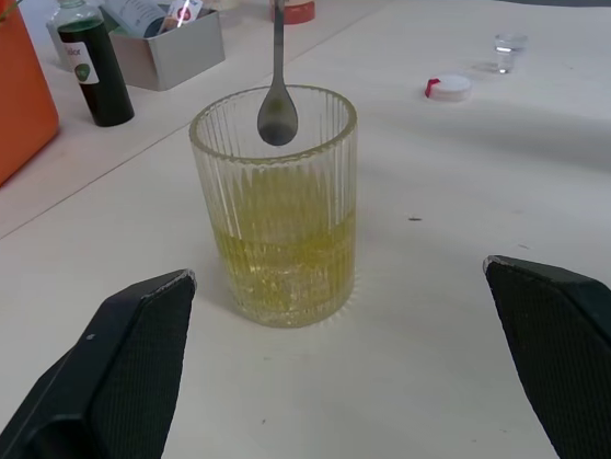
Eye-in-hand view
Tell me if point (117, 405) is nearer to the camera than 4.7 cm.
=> No
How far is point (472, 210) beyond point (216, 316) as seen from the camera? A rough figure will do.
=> 5 cm
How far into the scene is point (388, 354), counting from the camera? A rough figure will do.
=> 20 cm
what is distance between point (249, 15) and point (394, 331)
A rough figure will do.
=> 59 cm
